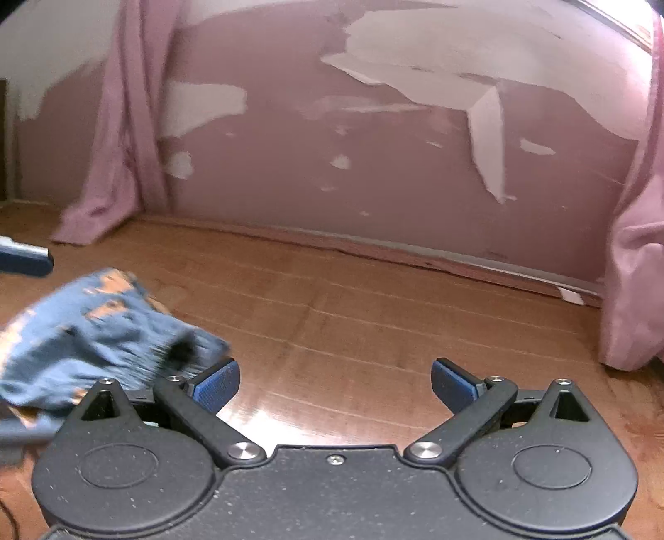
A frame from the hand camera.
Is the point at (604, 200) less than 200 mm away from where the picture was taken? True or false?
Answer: false
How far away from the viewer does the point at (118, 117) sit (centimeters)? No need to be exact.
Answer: 45 cm
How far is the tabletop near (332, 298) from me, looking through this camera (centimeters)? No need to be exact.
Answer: 37 cm
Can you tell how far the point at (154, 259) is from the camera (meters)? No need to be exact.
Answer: 0.40 m
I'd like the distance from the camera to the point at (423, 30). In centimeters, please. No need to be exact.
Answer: 39 cm
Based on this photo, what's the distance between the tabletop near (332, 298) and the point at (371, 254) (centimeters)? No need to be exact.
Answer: 14 cm
